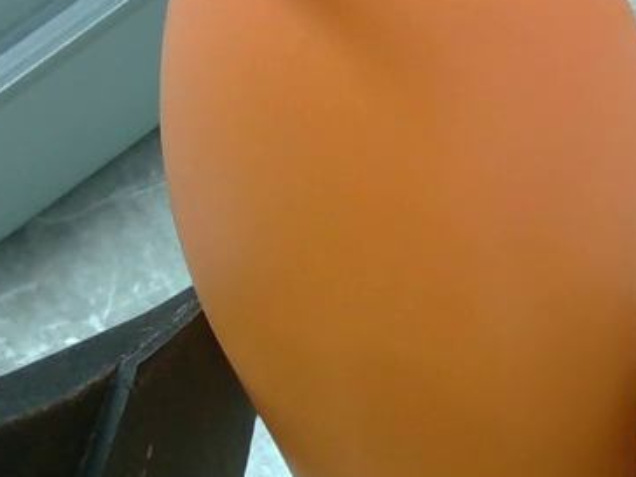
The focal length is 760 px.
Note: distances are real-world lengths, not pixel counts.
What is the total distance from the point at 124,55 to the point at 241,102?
1.146ft

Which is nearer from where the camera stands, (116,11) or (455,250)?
(455,250)

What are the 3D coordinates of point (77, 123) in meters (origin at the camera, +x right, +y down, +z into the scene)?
(-0.125, -0.063, 0.436)

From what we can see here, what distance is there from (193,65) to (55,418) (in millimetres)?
38

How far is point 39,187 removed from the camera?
0.468m

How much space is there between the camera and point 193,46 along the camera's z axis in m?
0.083

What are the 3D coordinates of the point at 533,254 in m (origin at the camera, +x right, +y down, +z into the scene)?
(0.024, 0.002, 0.081)

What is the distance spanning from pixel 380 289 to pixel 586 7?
0.039 m

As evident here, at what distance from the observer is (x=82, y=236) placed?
0.480m

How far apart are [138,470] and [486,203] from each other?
0.054 metres

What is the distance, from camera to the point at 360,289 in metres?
0.084

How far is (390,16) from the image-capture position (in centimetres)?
7.3

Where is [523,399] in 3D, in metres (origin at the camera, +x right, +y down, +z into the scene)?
(0.025, 0.019, 0.089)

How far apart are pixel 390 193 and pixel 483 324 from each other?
0.019m

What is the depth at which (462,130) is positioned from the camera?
7.6cm

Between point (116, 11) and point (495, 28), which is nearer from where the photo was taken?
point (495, 28)

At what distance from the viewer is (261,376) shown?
0.326 feet

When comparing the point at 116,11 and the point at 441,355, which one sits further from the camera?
the point at 116,11

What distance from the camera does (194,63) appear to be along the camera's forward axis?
0.084 metres

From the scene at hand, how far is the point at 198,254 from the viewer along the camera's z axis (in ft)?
0.313

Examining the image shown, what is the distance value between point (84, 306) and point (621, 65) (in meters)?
0.413
